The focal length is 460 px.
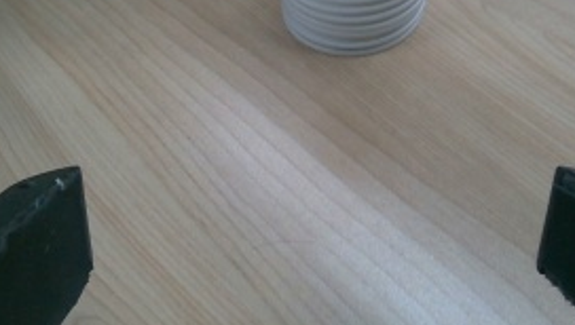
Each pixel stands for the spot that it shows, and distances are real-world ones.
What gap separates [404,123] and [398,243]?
56mm

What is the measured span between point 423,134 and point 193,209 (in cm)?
10.3

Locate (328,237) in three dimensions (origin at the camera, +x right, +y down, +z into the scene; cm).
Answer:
(1.6, 2.9, 17.8)

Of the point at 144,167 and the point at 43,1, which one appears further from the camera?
the point at 43,1

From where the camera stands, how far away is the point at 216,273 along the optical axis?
0.573ft

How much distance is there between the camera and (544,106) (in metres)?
0.199

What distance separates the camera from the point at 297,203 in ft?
0.611

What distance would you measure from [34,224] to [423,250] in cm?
13.8

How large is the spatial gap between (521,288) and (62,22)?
0.868 ft

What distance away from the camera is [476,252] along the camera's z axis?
0.557ft

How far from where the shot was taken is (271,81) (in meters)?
0.221

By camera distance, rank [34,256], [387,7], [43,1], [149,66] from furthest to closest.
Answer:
[43,1] → [149,66] → [387,7] → [34,256]

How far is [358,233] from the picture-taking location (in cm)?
17.8

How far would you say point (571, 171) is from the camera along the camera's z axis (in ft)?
0.275

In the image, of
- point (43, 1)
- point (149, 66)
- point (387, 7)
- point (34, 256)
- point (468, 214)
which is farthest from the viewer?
point (43, 1)

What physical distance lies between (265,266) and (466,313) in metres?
0.072

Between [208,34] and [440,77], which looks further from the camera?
[208,34]

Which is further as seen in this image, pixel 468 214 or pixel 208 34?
pixel 208 34

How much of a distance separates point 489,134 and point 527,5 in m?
0.083

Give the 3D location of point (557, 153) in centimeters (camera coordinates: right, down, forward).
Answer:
(10.8, -0.4, 18.7)

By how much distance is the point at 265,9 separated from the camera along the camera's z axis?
248 mm

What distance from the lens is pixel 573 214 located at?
3.23 inches

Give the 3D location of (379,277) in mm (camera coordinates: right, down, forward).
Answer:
(33, 42, 168)
